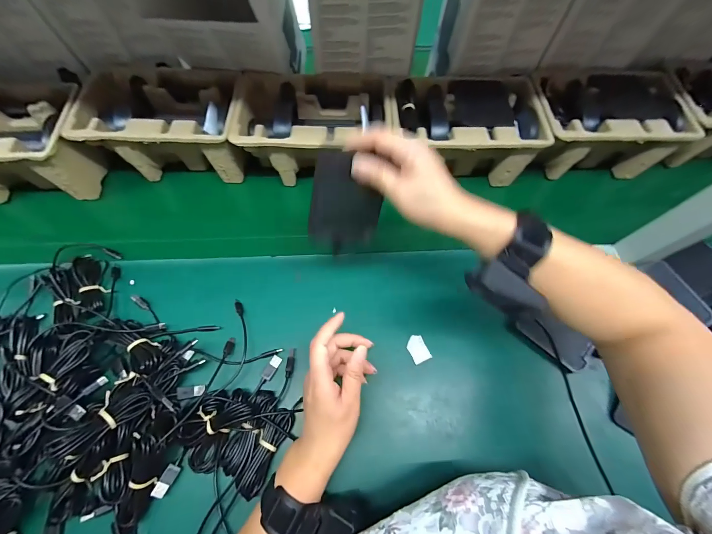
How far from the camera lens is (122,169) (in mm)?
515

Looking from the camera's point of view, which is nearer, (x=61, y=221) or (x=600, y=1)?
(x=600, y=1)

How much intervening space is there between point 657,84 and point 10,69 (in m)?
1.020

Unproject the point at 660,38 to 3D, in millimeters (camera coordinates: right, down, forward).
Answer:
(479, -359, 481)

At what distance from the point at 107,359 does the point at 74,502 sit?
0.144m

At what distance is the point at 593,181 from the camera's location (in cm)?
57.6

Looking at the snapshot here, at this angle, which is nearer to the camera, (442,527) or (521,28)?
(442,527)

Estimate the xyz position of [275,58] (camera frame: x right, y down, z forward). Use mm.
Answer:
(-116, -302, 443)

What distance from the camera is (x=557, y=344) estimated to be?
40.9 cm

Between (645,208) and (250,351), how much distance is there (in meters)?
0.813

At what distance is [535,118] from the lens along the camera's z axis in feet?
1.483

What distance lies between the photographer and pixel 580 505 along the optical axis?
0.648 ft

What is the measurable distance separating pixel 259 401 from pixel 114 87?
1.669ft

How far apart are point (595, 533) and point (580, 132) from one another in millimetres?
472

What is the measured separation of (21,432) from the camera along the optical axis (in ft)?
1.050

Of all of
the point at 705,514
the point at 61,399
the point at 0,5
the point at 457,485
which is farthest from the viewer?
the point at 0,5

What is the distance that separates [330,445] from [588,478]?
0.945 ft

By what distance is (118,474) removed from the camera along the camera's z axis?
321mm

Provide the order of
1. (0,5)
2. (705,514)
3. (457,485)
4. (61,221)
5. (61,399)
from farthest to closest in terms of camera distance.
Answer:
1. (61,221)
2. (0,5)
3. (61,399)
4. (457,485)
5. (705,514)

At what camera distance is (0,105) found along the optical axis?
452 millimetres

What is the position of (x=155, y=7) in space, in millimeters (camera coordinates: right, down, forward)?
(-259, -335, 395)

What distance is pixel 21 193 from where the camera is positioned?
19.83 inches

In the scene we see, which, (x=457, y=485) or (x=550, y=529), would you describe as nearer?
(x=550, y=529)
